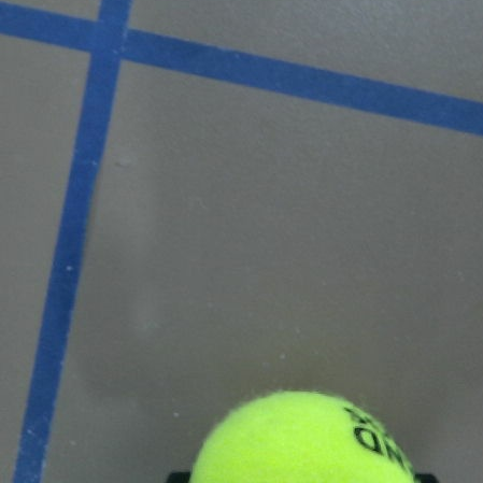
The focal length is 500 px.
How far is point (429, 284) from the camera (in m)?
0.164
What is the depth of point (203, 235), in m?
0.165
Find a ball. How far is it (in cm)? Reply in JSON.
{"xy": [287, 437], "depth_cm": 12.2}
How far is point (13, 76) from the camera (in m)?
0.164
